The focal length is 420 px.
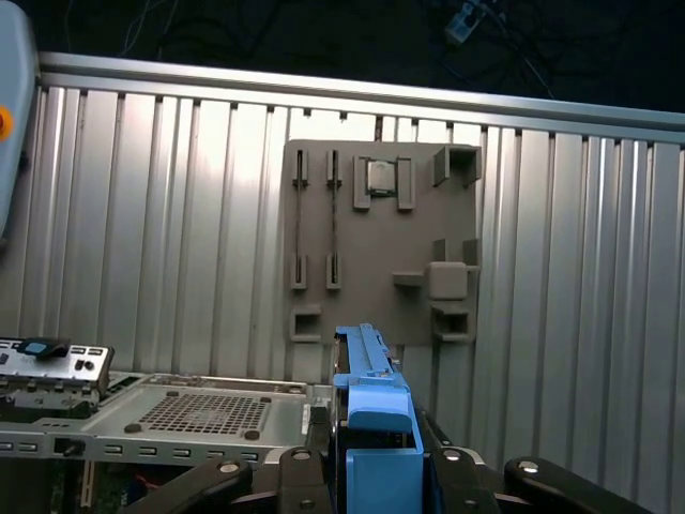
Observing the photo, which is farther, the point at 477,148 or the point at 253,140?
the point at 253,140

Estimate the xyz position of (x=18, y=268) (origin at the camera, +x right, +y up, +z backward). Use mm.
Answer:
(-336, -6, -434)

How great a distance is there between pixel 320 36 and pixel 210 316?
112.2cm

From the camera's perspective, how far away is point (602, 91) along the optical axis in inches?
52.85

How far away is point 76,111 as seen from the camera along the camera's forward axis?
0.44m

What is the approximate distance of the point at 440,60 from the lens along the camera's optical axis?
1310 millimetres

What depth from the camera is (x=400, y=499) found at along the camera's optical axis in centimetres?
10.9

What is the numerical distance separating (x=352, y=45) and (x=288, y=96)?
3.164ft

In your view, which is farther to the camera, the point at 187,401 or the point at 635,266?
the point at 635,266

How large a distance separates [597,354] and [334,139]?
0.38 m

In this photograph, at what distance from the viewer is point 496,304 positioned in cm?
46.6

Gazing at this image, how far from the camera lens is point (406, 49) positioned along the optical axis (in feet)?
4.27

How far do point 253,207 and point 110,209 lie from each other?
0.15 m

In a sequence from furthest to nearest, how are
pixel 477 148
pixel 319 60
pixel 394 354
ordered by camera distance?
pixel 319 60
pixel 394 354
pixel 477 148

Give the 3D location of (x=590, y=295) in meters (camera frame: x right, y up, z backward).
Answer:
(0.279, -0.036, -0.472)

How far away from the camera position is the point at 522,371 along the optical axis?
46.4cm

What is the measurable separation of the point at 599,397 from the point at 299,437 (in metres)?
0.36

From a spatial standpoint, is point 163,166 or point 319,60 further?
point 319,60

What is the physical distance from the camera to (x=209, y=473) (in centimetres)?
9.8

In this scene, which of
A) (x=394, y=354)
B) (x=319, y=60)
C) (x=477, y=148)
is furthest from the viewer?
(x=319, y=60)

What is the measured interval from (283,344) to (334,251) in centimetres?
11.3

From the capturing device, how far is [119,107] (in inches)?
17.64

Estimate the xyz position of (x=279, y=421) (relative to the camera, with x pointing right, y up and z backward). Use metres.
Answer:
(-0.048, -0.122, -0.326)
